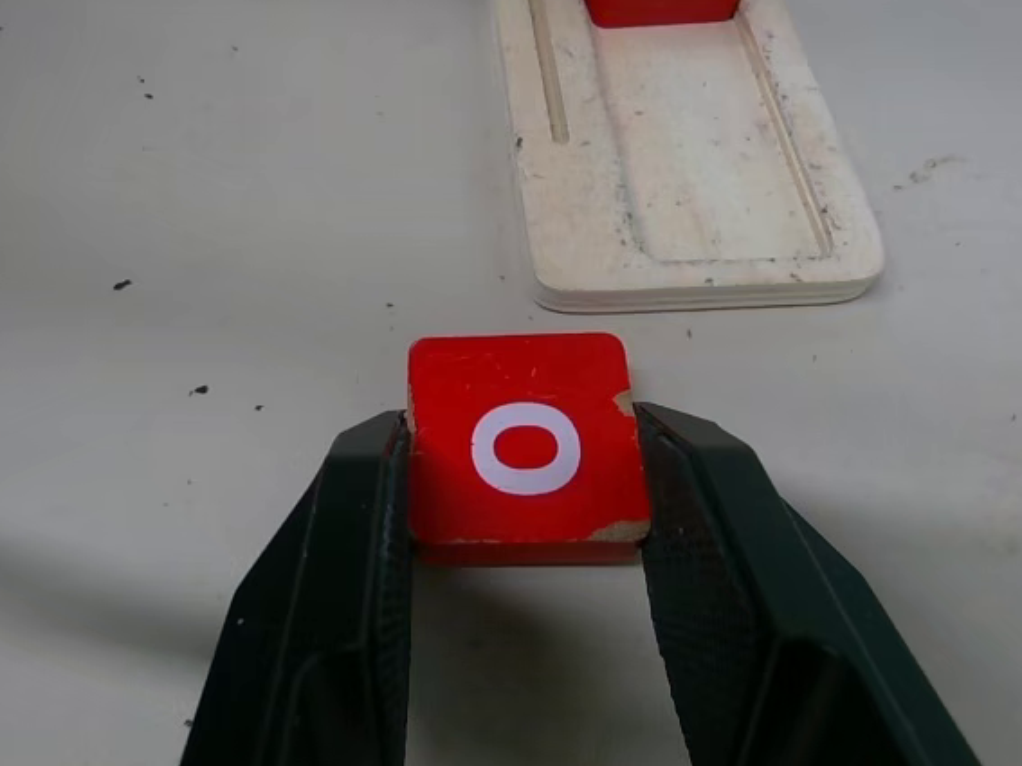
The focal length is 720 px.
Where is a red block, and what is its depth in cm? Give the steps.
Position in the image: (527, 473)
Opposite edges: (524, 335), (531, 562)
Span in the image = sqrt((531 - 524)^2 + (562 - 335)^2) = 227 px
Real span ≈ 3.0 cm
Depth = focal length * real span / span in the image = 720 * 3.0 / 227 = 9.5 cm
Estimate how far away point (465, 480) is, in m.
0.09
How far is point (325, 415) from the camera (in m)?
0.11
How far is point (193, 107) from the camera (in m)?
0.13
